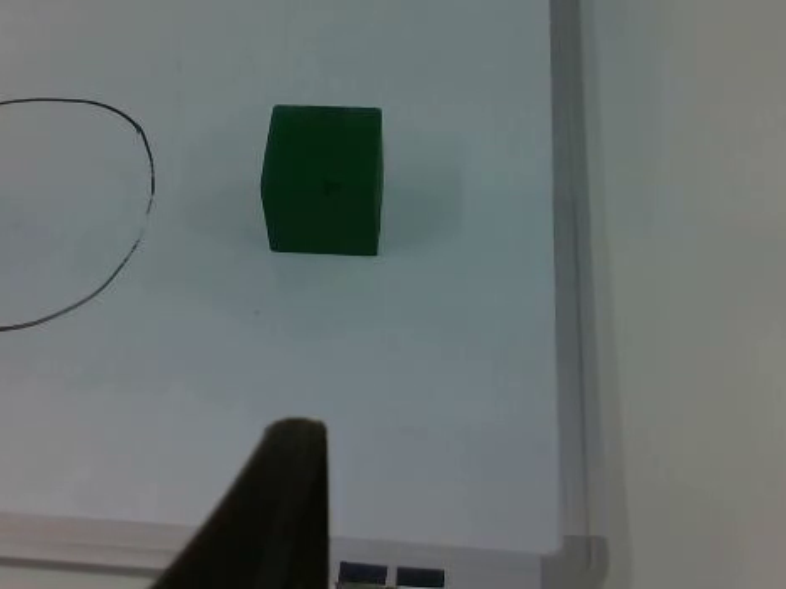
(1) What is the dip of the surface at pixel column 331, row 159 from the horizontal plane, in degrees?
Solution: 2
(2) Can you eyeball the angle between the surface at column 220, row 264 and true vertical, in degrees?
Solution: 89
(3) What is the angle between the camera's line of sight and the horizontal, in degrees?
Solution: 55
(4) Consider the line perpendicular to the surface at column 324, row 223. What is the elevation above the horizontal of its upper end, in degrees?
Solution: 5
